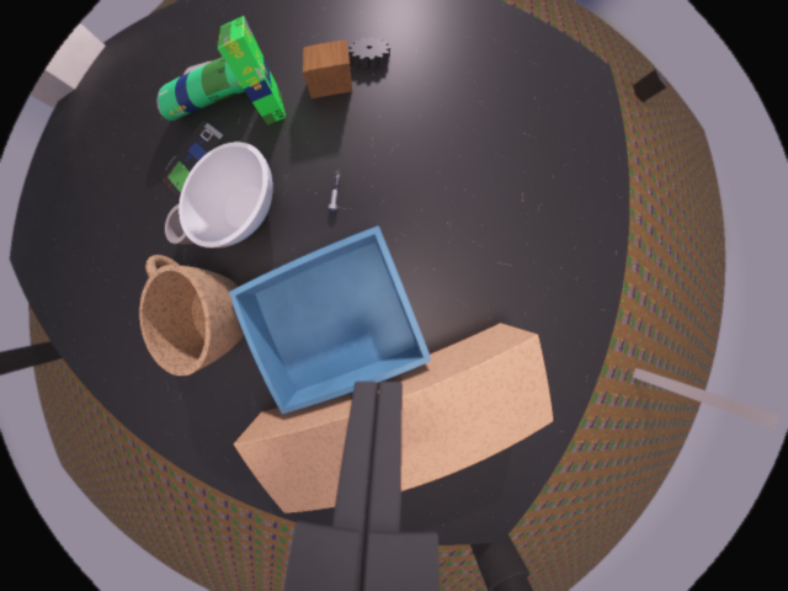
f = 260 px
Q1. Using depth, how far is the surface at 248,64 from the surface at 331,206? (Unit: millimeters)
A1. 146 mm

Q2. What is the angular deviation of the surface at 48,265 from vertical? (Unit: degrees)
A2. 90 deg

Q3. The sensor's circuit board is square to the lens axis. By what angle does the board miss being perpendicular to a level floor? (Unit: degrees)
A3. 86 deg

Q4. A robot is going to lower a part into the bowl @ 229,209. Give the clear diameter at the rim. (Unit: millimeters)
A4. 83 mm

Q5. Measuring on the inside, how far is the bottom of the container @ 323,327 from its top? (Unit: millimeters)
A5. 36 mm

